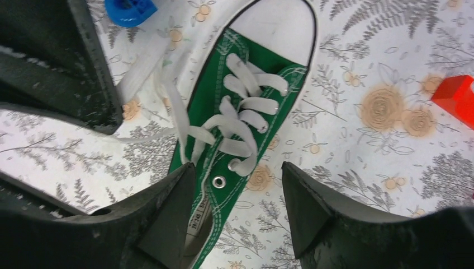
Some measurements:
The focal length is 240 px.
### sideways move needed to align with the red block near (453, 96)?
My estimate is 19.5 cm right.

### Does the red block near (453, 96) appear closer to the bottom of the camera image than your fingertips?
No.

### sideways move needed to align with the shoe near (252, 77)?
My estimate is 1.0 cm right.

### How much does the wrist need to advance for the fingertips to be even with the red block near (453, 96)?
Close to 8.6 cm.

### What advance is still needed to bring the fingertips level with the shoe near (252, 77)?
About 6.8 cm.

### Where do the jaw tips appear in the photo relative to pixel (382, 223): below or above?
In the photo, the jaw tips are above pixel (382, 223).

